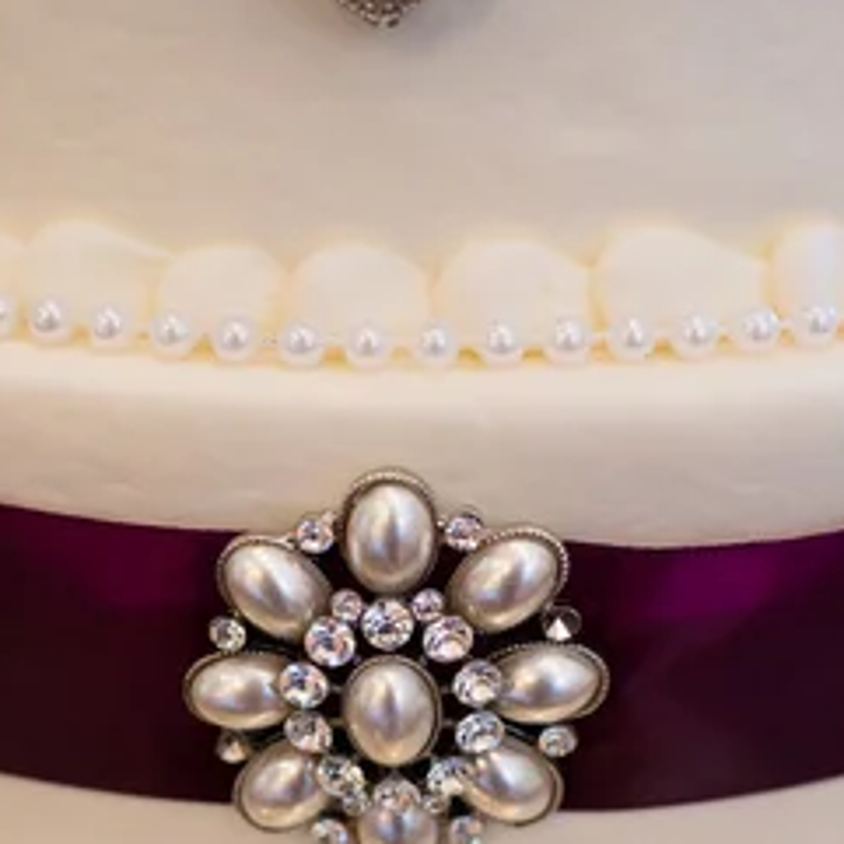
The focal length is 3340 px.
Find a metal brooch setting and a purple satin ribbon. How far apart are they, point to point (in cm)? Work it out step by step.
Metal brooch setting: at (397, 677), depth ≈ 41.7 cm
Purple satin ribbon: at (141, 600), depth ≈ 42.5 cm
Difference across the image ≈ 3.4 cm
Depth difference = 42.5 - 41.7 = 0.8 cm
Distance = √(difference across the image² + depth difference²) = √(3.4² + 0.8²) = 3.5 cm
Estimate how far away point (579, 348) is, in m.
0.414
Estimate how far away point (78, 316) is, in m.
0.419
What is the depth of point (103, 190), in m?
0.420
